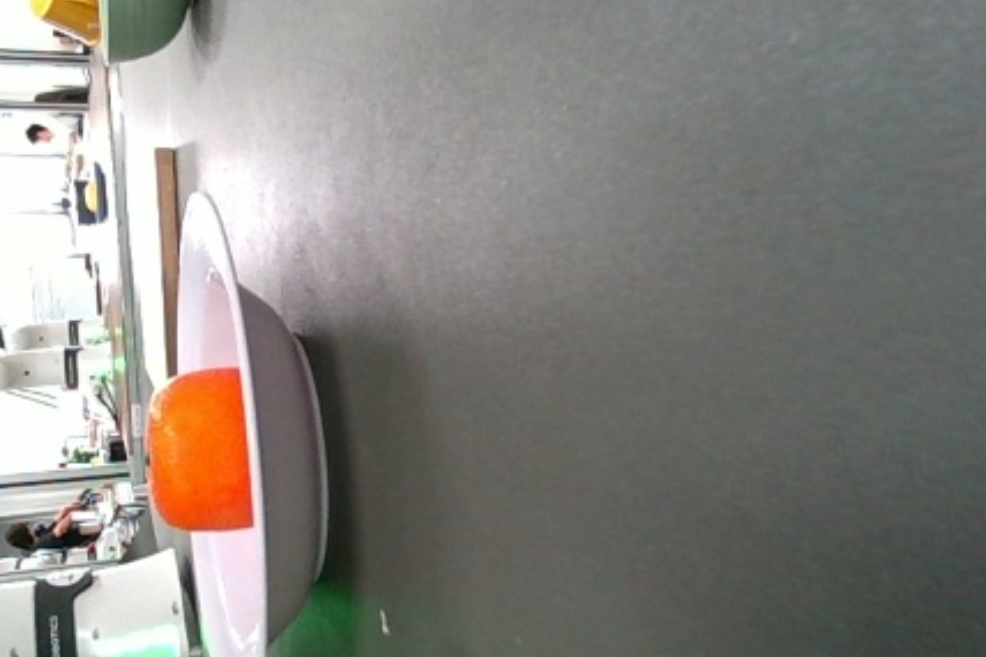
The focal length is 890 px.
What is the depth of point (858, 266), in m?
0.097
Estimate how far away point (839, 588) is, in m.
0.103
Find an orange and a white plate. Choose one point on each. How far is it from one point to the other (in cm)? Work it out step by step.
Orange: pixel (199, 436), depth ~ 32.4 cm
White plate: pixel (279, 397), depth ~ 29.5 cm
Gap in the image plane ~ 3.5 cm
Depth gap = 32.4 - 29.5 = 2.9 cm
Straight-line distance = sqrt(gap in the image plane**2 + depth gap**2) = sqrt(3.5**2 + 2.9**2) = 4.5 cm
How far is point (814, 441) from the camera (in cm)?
10.5
